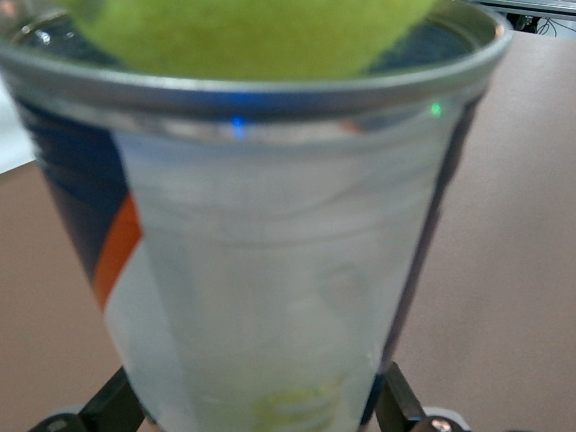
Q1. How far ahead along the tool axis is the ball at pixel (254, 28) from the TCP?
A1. Around 46 mm

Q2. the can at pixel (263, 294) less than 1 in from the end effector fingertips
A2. Nope

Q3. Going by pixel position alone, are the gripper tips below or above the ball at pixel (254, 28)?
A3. Below

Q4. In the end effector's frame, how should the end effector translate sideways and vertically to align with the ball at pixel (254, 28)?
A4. 6 mm to the left and 165 mm up

